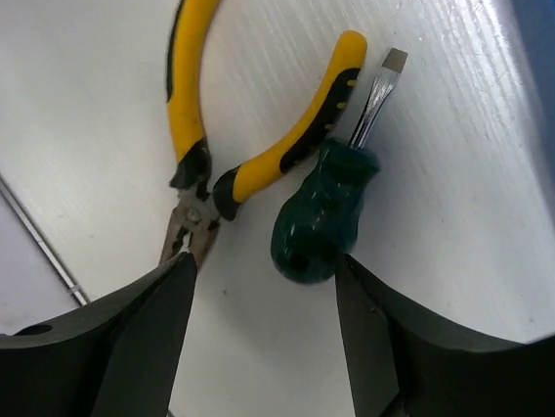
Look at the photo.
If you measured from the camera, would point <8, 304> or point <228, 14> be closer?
point <228, 14>
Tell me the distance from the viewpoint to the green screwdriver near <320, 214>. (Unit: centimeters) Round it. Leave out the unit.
15
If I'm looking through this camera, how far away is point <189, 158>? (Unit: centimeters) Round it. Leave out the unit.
17
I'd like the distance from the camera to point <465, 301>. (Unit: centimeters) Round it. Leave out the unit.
17
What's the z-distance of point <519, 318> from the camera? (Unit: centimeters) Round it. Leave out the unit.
17
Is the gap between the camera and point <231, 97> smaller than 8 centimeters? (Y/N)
N.
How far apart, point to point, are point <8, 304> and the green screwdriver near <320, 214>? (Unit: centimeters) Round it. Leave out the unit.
26
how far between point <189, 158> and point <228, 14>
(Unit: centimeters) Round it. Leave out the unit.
6
